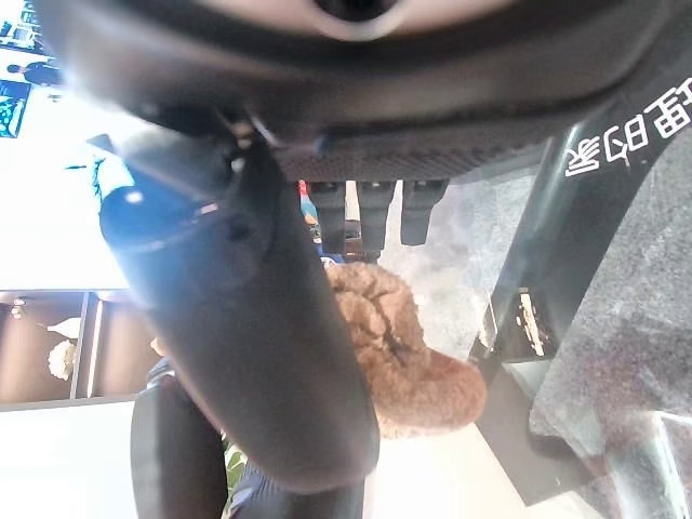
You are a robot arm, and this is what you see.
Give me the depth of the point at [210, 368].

6.3 centimetres

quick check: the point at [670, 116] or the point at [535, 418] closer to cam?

The point at [670, 116]

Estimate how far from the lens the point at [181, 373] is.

6.5 centimetres

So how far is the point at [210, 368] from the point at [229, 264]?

2.3 centimetres

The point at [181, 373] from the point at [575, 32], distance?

8.3 centimetres

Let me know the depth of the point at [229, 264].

5.3 centimetres

